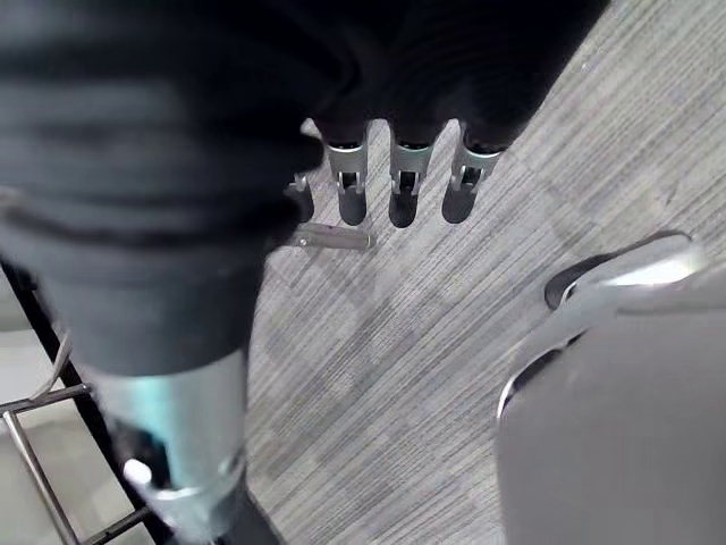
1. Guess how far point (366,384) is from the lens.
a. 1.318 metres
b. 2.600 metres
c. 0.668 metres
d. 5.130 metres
c
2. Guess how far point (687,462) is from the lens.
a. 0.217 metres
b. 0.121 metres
b
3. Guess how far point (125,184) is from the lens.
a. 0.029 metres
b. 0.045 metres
b
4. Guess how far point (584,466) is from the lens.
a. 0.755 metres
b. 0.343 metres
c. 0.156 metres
c
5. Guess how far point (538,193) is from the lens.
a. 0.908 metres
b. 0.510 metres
b
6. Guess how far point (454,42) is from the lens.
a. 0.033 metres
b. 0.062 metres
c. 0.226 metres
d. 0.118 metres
b
